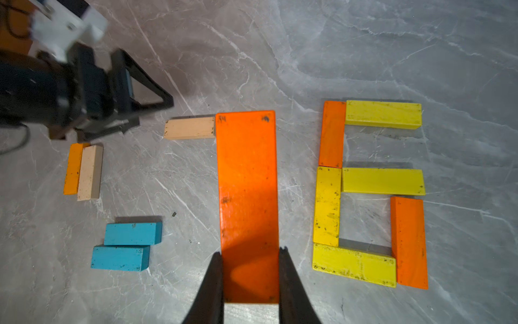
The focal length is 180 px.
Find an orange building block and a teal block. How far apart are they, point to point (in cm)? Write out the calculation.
Orange building block: at (333, 120), depth ≈ 25.3 cm
Teal block: at (110, 258), depth ≈ 27.3 cm
Gap across the image ≈ 37.7 cm
Depth gap = 27.3 − 25.3 = 2.0 cm
Straight-line distance = √(gap across the image² + depth gap²) = √(37.7² + 2.0²) = 37.8 cm
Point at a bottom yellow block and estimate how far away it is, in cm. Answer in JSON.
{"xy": [369, 267], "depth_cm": 20.9}
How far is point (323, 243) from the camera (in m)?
0.223
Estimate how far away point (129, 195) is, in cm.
30.7
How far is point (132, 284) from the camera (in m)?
0.273
